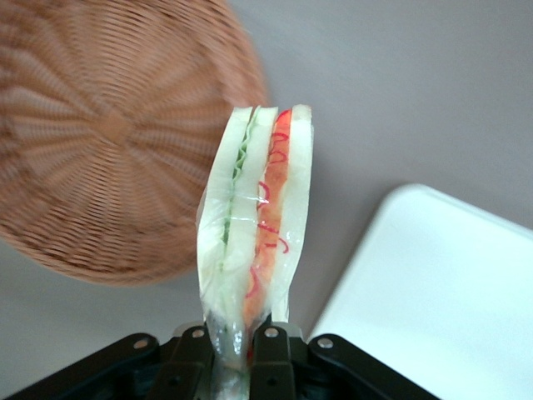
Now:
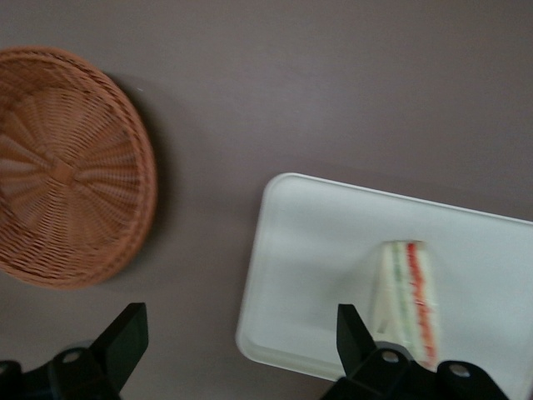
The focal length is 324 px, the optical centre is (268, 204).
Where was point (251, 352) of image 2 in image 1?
hidden
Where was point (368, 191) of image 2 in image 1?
[505, 223]
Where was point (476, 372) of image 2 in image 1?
on the gripper
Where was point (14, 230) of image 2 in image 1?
[31, 192]
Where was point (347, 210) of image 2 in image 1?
[473, 240]
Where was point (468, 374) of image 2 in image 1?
on the gripper
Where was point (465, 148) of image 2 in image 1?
out of view
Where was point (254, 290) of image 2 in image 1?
[334, 310]
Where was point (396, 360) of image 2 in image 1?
on the gripper
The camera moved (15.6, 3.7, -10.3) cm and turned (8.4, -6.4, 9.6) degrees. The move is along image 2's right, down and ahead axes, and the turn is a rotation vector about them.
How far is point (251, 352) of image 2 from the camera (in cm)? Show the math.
Match in image 1: hidden, so can't triangulate
Estimated depth ~ 44.8 cm
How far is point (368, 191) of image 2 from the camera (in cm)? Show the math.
Match in image 1: (505, 223)
Lens distortion: small
Without the rotation = (505, 223) rotated by (-8.4, 6.4, -9.6) degrees = (573, 228)
Shift in x = 573 - 368 = 205 px
Pixels from centre = 573 - 268 = 305 px
Depth = (focal length * move right - pixels from centre * move ahead) / shift = (324 * 15.6 - 305 * (-10.3)) / 205 = (5054.4 - (-3141.5)) / 205 = 8195.9 / 205 = 40.0 cm
